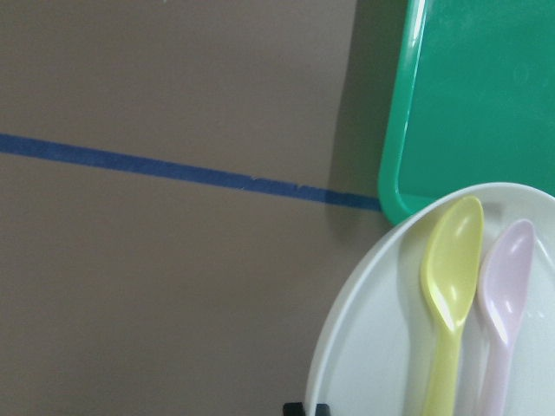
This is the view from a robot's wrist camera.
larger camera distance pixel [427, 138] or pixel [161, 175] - pixel [427, 138]
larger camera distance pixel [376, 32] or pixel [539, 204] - pixel [376, 32]
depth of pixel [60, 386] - 24.3 centimetres
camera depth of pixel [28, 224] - 22.5 centimetres
